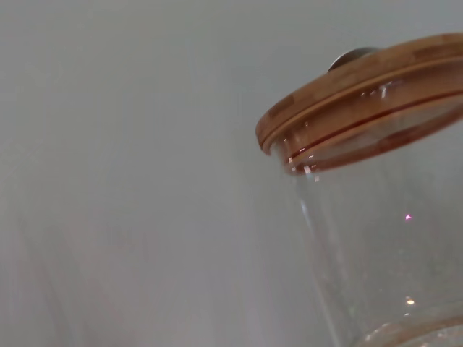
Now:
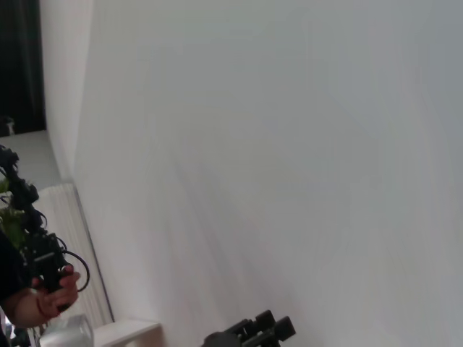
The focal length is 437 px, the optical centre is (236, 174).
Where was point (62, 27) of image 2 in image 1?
out of view
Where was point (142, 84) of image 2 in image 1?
out of view
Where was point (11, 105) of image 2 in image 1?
out of view
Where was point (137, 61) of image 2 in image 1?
out of view
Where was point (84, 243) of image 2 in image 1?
out of view
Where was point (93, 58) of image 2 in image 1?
out of view
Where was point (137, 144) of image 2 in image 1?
out of view
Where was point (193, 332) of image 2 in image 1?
out of view
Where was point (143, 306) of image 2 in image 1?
out of view
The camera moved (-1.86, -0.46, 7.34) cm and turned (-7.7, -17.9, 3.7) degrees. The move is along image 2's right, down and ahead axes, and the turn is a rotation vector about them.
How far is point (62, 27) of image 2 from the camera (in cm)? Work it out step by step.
Same point in image 1: out of view, so can't triangulate
Depth ≈ 155.8 cm
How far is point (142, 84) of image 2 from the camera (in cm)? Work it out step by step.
Same point in image 1: out of view, so can't triangulate
Depth ≈ 101.4 cm
